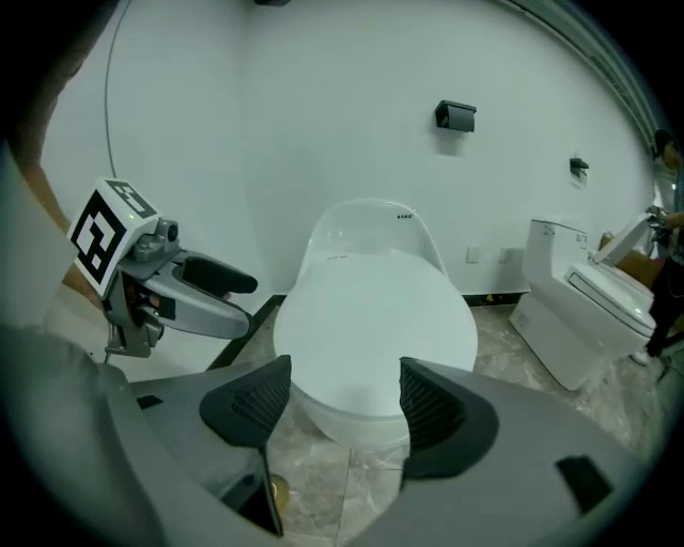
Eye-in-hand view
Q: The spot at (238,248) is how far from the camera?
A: Around 31.5 inches.
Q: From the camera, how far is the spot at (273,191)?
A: Around 31.6 inches.
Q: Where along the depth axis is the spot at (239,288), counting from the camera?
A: Around 7.9 inches.
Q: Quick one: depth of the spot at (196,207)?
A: Around 20.7 inches.
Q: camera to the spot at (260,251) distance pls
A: Around 38.1 inches.
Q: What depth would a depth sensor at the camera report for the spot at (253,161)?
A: Around 29.2 inches.
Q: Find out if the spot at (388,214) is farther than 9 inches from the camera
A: Yes.
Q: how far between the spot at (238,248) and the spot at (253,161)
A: Around 19.9 inches.
